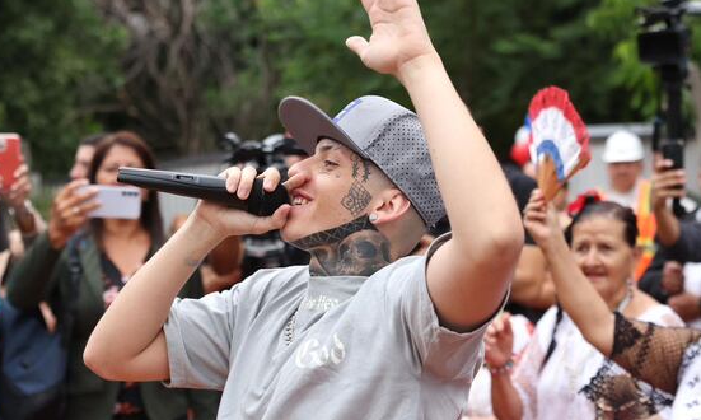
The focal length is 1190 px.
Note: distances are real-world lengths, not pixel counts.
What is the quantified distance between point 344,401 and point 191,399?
2894 mm

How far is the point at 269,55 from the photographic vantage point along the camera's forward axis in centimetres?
2484

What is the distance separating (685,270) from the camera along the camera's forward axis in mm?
5808

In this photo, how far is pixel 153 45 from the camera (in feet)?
82.5

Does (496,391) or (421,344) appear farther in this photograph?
(496,391)

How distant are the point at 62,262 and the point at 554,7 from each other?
13761 millimetres

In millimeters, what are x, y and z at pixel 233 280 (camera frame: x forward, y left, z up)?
(5673, 559, -337)

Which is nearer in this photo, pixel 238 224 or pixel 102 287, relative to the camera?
pixel 238 224

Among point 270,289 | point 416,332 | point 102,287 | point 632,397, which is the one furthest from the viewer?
point 102,287

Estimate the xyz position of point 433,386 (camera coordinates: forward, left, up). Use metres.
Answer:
(2.47, -0.17, -0.37)

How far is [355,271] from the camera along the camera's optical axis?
264cm

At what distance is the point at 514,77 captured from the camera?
17.2 m

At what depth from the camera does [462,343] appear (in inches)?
92.0

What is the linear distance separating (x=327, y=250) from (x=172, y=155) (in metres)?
24.3

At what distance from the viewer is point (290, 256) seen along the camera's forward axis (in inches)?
221

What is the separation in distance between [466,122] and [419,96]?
108 mm

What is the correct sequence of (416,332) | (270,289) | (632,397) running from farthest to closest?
(632,397) → (270,289) → (416,332)

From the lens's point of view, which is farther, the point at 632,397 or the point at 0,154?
the point at 0,154

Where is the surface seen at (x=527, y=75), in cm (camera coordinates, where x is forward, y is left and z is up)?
(1750, -260, 198)

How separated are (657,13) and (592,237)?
155 centimetres

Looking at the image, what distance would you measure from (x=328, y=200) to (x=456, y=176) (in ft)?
1.57

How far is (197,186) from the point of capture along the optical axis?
2.58 meters

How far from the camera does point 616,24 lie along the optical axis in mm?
13144
